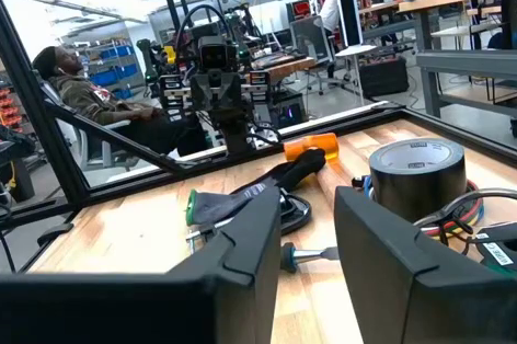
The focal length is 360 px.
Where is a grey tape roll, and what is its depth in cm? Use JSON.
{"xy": [411, 188], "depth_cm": 35.3}
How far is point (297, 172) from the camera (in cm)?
56.4
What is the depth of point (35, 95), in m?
0.687
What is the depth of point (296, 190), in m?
0.576
